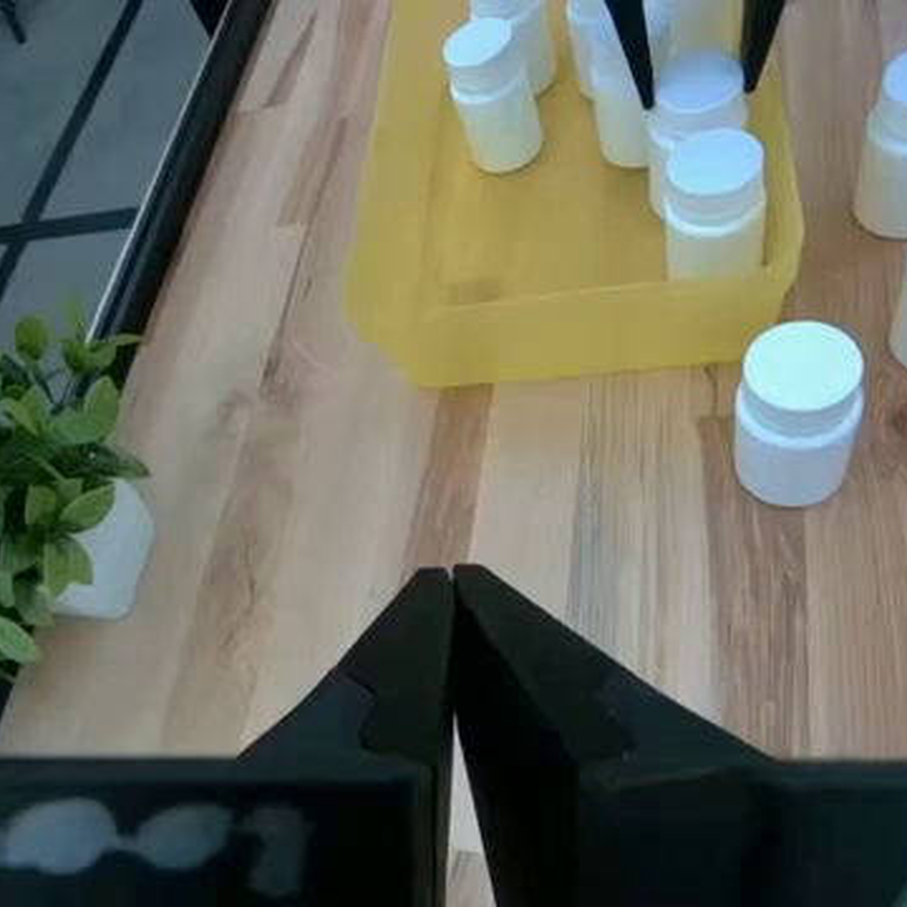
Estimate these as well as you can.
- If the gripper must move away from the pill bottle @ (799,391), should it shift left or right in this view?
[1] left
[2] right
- 1
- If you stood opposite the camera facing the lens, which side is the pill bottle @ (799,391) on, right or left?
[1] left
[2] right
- 1
